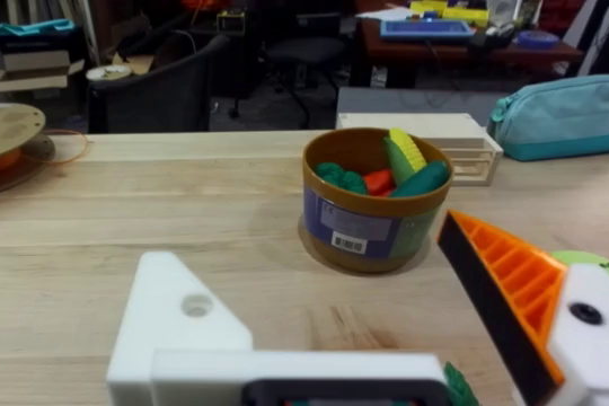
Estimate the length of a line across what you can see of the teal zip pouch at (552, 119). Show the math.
Physical size ≈ 10.2 cm
Edges: (548, 82), (556, 156)
Size in the image = √((556 − 548)² + (156 − 82)²) = 74 px
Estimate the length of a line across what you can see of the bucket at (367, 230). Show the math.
Physical size ≈ 12.1 cm
Edges: (303, 200), (442, 200)
Size in the image = 442 − 303 = 139 px
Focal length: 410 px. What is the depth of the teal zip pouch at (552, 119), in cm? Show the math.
Depth = focal length × physical size / size in the image = 410 × 10.2 / 74 = 56.5 cm
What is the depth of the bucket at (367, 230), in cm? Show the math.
Depth = focal length × physical size / size in the image = 410 × 12.1 / 139 = 35.7 cm
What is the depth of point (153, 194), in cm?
52.2
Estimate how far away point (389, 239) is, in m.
0.365
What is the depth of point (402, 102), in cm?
149.7
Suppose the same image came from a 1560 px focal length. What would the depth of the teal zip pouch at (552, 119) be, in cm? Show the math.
Depth = focal length × physical size / size in the image = 1560 × 10.2 / 74 = 215.0 cm
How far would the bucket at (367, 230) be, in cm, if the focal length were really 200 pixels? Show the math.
Depth = focal length × physical size / size in the image = 200 × 12.1 / 139 = 17.4 cm
